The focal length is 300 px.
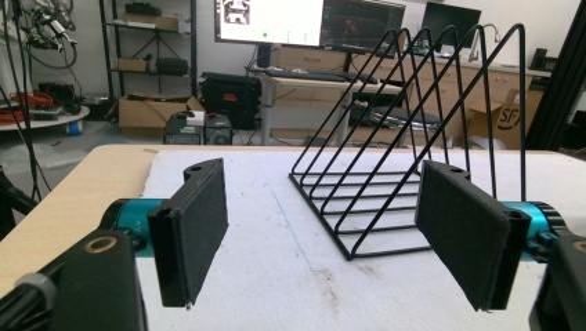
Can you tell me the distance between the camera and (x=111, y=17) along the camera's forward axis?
2716 mm

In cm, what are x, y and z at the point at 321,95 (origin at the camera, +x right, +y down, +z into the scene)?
(19.4, -48.3, 208.4)

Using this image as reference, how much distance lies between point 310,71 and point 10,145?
2058mm

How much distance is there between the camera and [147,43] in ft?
9.481

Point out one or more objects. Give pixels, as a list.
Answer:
- rack (407, 138)

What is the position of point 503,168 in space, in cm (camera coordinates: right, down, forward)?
(35.0, 0.6, 49.6)

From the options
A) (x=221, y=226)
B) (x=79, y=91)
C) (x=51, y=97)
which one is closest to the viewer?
(x=221, y=226)

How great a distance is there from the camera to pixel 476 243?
0.077m

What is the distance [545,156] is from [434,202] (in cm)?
68.6

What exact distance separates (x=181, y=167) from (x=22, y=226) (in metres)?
0.155

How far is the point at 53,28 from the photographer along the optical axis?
86.56 inches

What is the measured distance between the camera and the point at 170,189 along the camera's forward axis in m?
0.313

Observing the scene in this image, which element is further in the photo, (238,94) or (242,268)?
(238,94)

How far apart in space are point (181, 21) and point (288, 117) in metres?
1.489

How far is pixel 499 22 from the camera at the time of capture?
3.211 meters

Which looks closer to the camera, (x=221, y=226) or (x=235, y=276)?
(x=221, y=226)

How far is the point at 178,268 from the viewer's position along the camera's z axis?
70 millimetres

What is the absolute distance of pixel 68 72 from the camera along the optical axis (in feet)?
8.867
